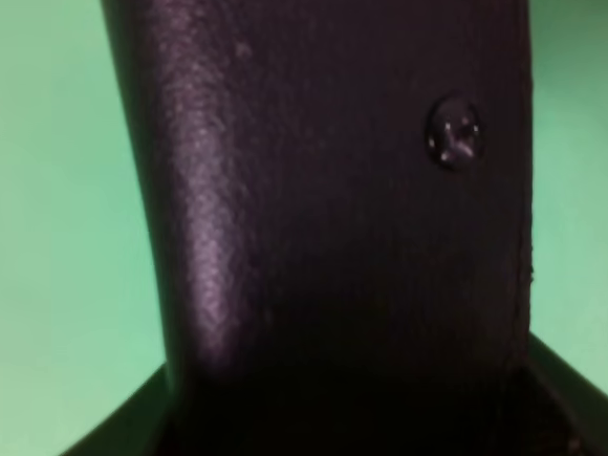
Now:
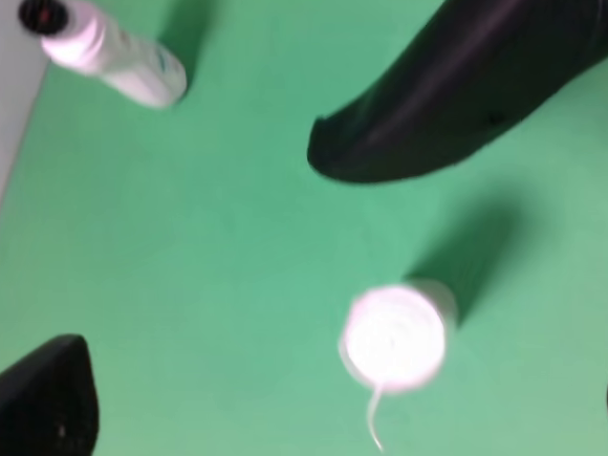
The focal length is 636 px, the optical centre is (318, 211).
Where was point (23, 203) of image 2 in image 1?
out of view
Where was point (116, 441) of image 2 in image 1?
out of view
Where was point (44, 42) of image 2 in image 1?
out of view
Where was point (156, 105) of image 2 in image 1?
out of view
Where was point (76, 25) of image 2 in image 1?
out of view
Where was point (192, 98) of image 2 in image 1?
out of view
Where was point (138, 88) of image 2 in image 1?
out of view
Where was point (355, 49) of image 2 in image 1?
out of view
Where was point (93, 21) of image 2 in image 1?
out of view
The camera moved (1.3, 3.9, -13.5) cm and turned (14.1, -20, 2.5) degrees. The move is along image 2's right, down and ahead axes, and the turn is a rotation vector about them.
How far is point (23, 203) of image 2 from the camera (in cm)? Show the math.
In image 1: out of view, so can't triangulate
Depth by eye ≈ 52.8 cm
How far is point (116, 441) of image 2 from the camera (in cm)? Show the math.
In image 1: out of view, so can't triangulate
Depth by eye ≈ 49.5 cm
